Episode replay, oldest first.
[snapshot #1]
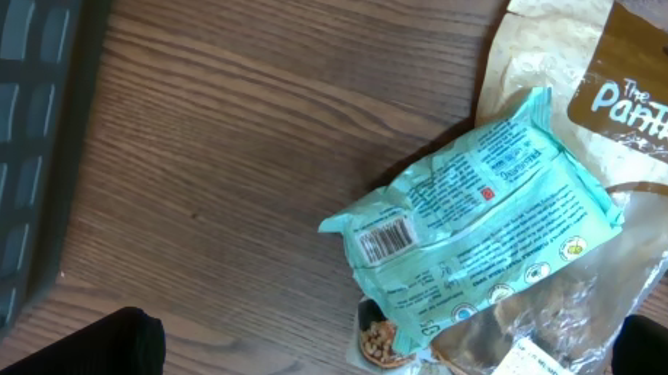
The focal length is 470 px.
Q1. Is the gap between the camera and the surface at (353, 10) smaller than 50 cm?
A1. Yes.

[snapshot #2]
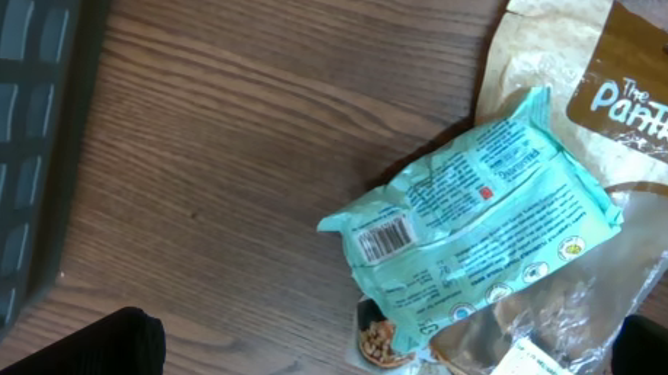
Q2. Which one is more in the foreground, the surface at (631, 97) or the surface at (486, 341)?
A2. The surface at (631, 97).

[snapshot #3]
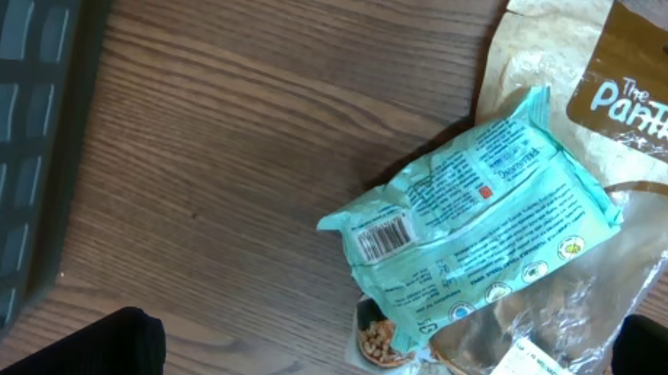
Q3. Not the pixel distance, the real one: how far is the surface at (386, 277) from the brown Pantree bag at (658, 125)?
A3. 13.9 cm.

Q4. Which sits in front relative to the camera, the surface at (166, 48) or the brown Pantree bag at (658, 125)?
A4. The brown Pantree bag at (658, 125).

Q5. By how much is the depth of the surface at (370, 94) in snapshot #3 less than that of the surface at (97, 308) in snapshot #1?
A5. 6.4 cm.

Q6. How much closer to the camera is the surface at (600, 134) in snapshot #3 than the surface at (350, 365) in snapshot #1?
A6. 8.5 cm.

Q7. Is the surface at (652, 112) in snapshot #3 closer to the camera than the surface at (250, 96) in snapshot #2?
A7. Yes.

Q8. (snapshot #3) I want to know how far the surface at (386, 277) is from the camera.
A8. 22.4 cm.

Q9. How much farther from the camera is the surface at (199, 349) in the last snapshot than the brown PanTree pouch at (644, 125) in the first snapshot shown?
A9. 11.1 cm.

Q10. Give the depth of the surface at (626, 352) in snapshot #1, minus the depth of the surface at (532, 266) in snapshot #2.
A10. -11.5 cm.

